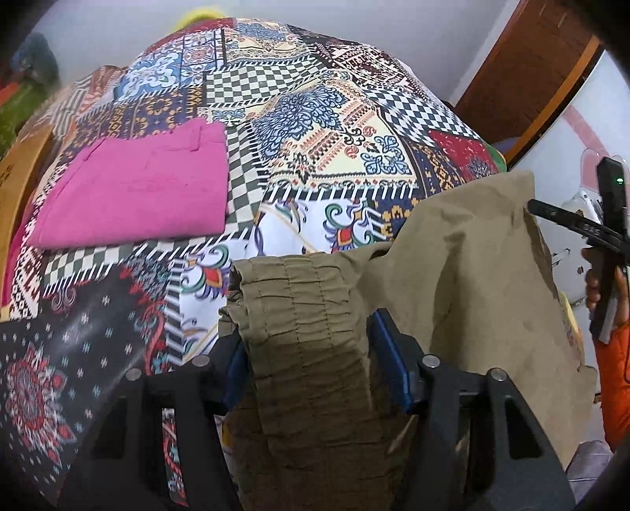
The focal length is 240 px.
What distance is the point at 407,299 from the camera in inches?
5.47

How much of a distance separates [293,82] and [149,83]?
25.4 cm

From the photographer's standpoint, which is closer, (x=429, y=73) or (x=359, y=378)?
(x=359, y=378)

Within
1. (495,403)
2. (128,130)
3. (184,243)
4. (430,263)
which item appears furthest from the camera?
(128,130)

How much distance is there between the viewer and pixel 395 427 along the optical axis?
92 mm

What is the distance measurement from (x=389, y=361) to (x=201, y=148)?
0.251m

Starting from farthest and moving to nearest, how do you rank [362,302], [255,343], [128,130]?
[128,130], [362,302], [255,343]

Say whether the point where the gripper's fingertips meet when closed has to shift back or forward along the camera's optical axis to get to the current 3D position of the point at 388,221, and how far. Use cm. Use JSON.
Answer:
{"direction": "forward", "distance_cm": 6.9}

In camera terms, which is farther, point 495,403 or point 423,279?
point 423,279

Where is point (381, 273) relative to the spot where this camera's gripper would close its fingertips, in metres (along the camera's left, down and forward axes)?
(-0.039, -0.023, 0.009)

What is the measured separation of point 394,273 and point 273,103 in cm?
27.5

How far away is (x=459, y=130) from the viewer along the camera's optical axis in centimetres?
31.9

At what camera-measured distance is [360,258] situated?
0.140m

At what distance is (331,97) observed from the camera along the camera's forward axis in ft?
0.748

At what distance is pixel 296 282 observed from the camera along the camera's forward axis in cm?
11.1

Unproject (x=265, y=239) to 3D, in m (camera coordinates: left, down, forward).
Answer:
(0.033, -0.009, 0.155)

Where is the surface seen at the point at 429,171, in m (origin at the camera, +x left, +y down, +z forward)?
(-0.119, -0.086, 0.224)

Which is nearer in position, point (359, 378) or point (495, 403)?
point (495, 403)

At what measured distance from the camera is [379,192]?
20.2cm

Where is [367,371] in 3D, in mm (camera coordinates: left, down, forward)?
(-24, 56, 103)

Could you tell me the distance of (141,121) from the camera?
0.779 ft

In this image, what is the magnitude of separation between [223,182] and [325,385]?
0.600ft

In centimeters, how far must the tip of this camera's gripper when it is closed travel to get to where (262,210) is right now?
8.0

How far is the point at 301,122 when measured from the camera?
20.0 cm

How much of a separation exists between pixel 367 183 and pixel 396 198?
0.098 ft

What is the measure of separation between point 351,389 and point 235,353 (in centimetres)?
5.5

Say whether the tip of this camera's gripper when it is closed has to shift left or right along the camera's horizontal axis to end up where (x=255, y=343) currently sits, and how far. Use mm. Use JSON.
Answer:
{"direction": "left", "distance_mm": 26}
